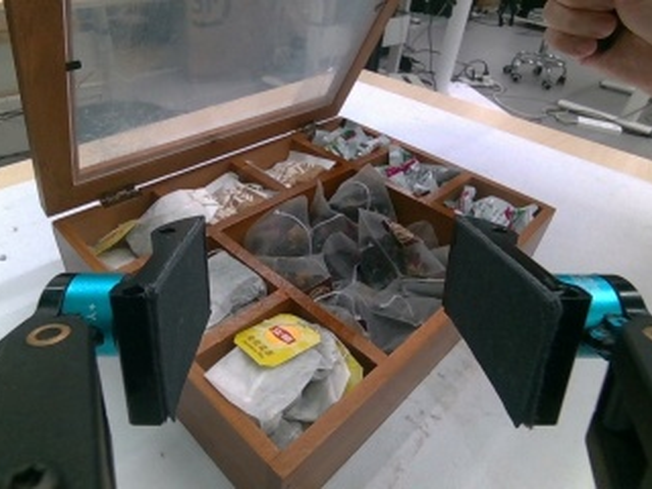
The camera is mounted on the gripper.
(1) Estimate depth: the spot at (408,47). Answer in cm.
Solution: 313.5 cm
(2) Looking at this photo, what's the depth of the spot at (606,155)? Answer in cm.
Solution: 55.4 cm
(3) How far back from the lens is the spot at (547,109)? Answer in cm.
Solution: 278.2 cm
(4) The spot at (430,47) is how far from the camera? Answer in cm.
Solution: 307.4 cm
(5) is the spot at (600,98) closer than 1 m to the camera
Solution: No
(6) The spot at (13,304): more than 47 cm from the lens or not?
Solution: No
